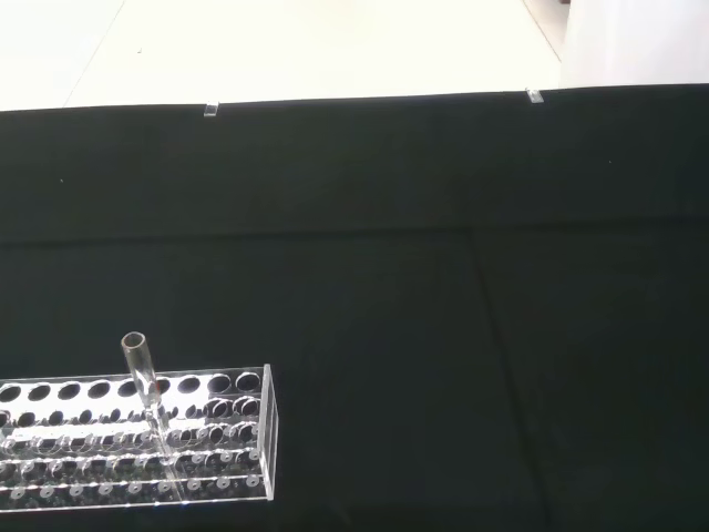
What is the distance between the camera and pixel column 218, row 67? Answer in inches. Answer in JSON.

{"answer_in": 103.7}

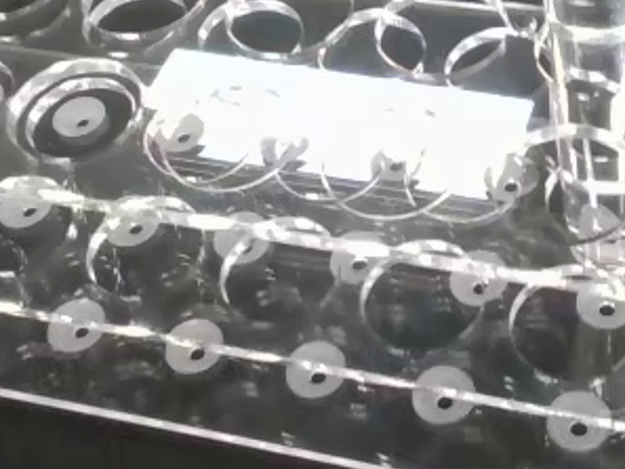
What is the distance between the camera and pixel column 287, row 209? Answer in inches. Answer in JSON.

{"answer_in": 8.2}

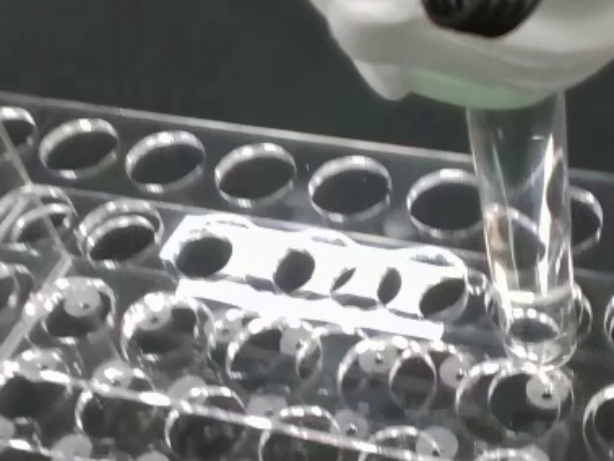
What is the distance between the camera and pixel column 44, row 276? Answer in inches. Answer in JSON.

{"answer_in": 9.4}

